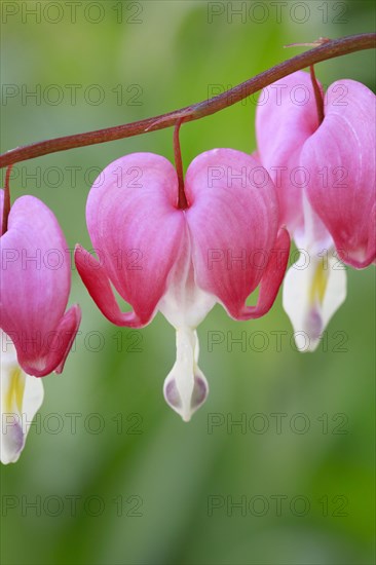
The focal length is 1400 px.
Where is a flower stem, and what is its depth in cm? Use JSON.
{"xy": [179, 166], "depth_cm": 14.0}
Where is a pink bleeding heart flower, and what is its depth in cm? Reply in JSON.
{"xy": [184, 250], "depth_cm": 14.0}
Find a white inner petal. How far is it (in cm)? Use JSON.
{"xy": [185, 325], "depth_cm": 14.5}
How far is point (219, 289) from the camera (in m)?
0.139
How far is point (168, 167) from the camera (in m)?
0.141
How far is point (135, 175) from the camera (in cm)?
13.9
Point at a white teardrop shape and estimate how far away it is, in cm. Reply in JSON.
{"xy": [186, 377], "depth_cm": 14.6}
